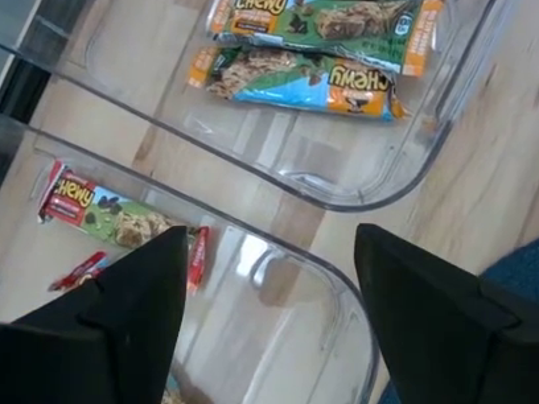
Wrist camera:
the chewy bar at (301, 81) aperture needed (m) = 0.032
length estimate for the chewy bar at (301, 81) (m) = 0.123
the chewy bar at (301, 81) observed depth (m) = 0.250
